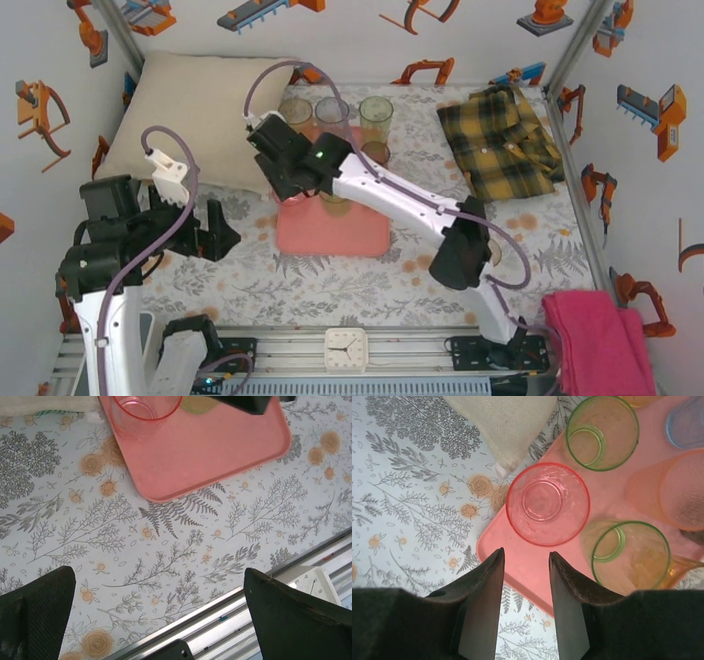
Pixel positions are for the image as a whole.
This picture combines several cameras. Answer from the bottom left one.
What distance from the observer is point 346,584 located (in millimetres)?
482

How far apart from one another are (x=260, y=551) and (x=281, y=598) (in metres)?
0.345

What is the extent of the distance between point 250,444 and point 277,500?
101 mm

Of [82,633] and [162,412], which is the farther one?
[162,412]

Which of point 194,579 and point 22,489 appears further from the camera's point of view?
point 194,579

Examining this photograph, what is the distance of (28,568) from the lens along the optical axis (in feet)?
1.096

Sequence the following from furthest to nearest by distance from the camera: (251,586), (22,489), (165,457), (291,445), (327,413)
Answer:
(327,413), (291,445), (165,457), (22,489), (251,586)

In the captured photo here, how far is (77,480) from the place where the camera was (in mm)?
361

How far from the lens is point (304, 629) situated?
88mm

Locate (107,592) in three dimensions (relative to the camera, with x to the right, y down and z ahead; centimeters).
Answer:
(-9.3, 8.7, 36.2)

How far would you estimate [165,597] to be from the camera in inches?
15.17

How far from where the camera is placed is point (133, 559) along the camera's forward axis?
376 mm

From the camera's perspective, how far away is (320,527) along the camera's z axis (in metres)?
0.474

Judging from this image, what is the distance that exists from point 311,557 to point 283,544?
5.8 centimetres

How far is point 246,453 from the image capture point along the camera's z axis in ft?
1.440

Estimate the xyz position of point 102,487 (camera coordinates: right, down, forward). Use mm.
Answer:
(-101, -55, 371)

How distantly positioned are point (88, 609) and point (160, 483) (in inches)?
7.91
